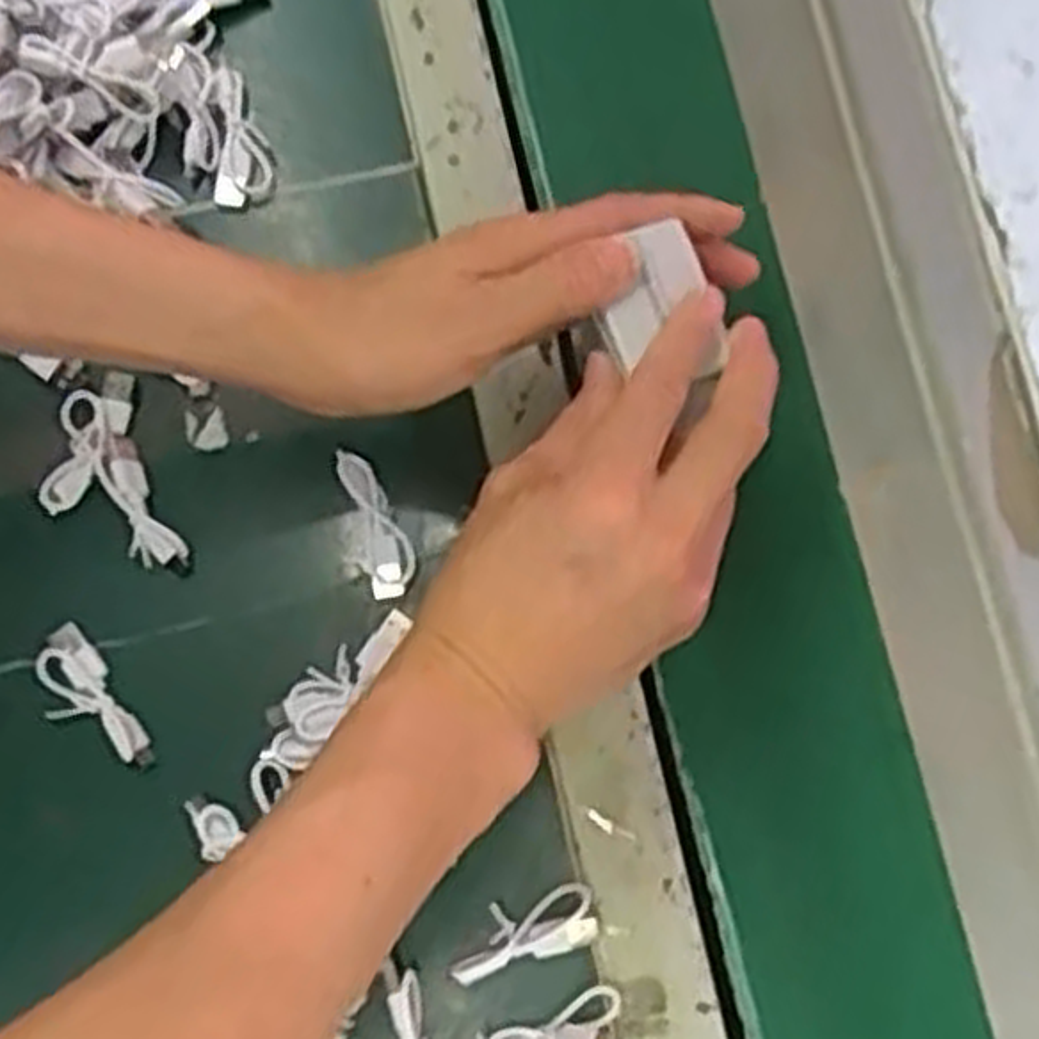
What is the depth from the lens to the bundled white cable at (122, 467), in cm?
55.3
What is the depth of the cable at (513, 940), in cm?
52.1
